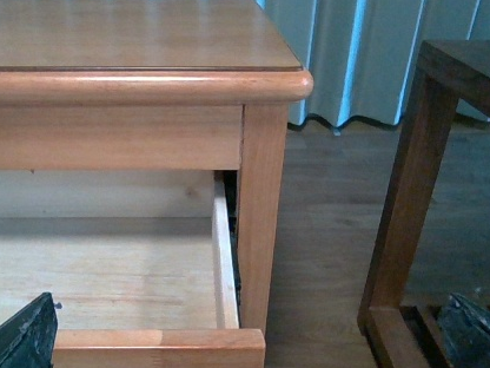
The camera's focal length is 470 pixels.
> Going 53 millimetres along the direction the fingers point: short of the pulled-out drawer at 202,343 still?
Yes.
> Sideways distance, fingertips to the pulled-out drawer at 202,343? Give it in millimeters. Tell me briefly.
8 millimetres left, more or less.
